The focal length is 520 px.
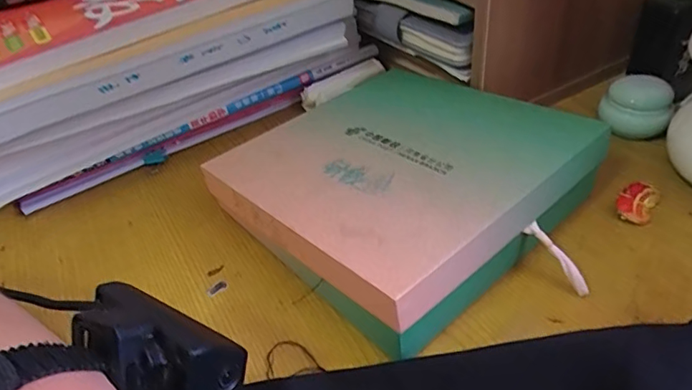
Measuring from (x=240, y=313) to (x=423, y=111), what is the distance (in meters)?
0.172

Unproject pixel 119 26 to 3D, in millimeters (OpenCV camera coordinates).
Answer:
(-135, -101, 311)

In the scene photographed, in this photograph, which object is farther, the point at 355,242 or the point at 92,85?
the point at 92,85

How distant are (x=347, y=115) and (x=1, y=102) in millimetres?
204

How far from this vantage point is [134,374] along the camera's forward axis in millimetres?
184

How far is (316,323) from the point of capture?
0.267m

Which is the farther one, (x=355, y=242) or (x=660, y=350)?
(x=355, y=242)

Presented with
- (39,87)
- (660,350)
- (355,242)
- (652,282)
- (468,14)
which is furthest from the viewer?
(468,14)

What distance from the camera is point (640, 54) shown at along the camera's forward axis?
362 millimetres

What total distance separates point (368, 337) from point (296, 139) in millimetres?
133

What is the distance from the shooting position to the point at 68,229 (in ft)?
1.159

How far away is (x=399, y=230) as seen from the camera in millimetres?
241

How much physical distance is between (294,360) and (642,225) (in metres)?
0.208

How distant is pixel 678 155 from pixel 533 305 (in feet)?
0.470

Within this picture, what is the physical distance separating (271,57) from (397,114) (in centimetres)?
10.9

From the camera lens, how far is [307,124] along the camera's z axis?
0.346 metres

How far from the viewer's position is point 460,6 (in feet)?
1.088

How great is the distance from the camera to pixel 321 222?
25.3 cm

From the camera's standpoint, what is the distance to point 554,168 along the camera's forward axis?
0.262 metres

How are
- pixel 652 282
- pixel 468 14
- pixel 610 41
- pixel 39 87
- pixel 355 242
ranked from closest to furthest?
pixel 355 242, pixel 652 282, pixel 39 87, pixel 468 14, pixel 610 41

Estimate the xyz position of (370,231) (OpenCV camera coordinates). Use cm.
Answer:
(1.2, 1.7, 24.3)

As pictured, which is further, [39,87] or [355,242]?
[39,87]

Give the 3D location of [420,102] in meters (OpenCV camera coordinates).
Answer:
(0.050, -0.063, 0.352)
